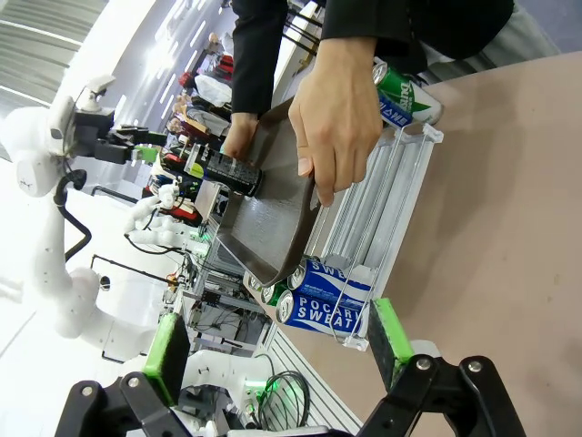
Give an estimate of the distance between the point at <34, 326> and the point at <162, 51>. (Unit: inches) 165 inches
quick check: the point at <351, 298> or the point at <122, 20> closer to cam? The point at <351, 298>
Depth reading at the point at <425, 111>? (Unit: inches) 20 inches
